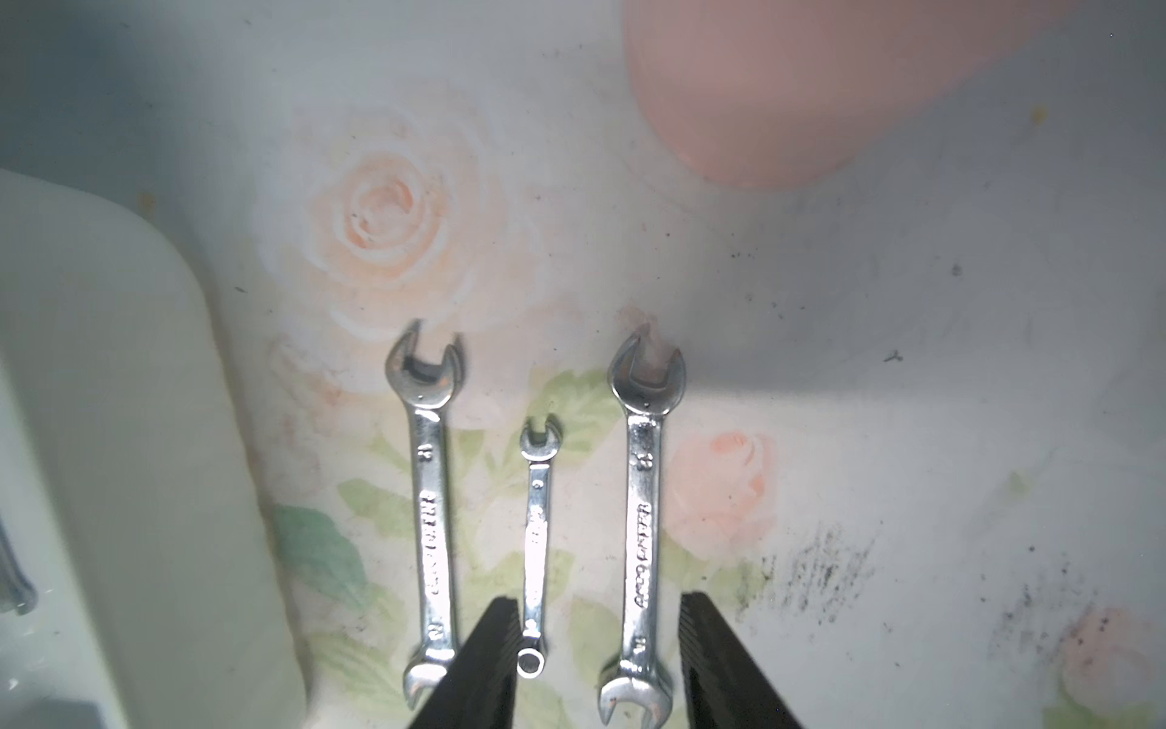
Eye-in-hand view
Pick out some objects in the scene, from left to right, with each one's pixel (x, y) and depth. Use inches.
- silver wrench: [424, 389], 5.8 in
- silver wrench: [531, 660], 6.6 in
- silver wrench: [636, 675], 6.6 in

